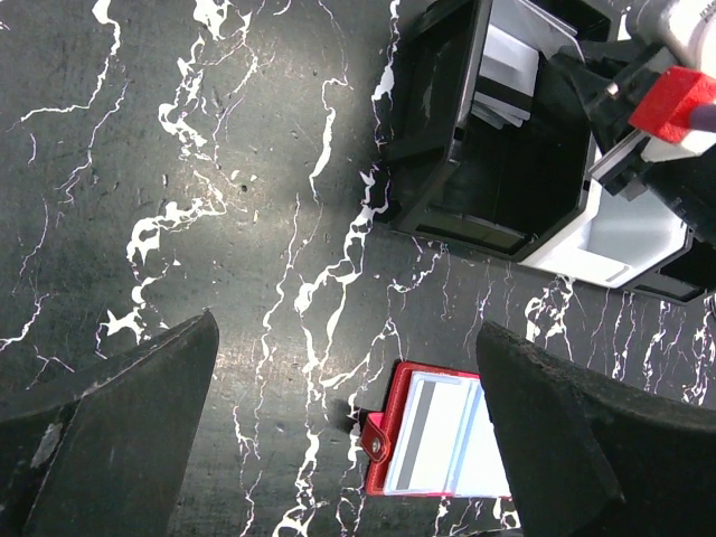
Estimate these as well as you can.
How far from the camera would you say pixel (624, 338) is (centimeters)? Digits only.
45.3
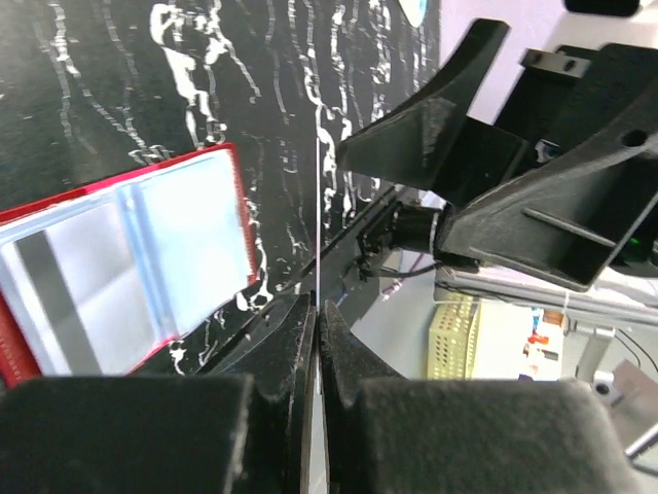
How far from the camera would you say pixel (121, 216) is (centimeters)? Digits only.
19.6
